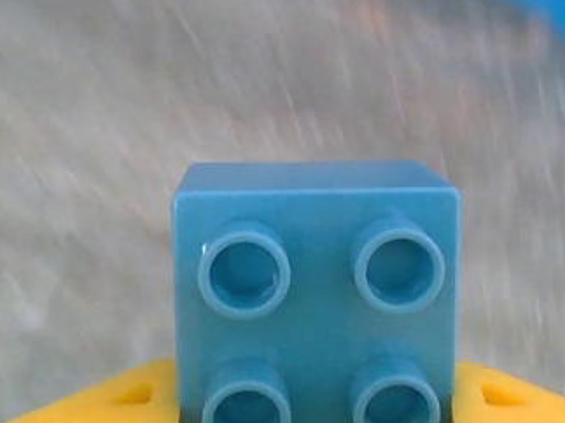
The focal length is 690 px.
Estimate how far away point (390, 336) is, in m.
0.07
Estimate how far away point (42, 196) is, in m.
0.22
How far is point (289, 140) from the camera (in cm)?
25.0
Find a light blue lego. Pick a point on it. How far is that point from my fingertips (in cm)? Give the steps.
Where the fingertips would meet: at (315, 401), depth ≈ 9.4 cm
Light blue lego: at (317, 268), depth ≈ 7.3 cm
Forward = object depth − fingertip depth = 7.3 − 9.4 = -2.1 cm
Right of the fingertips ≈ 0.0 cm
Down from the fingertips ≈ -2.2 cm
Total distance = √(forward² + right² + down²) = √((-2.1)² + 0.0² + (-2.2)²) = 3.0 cm
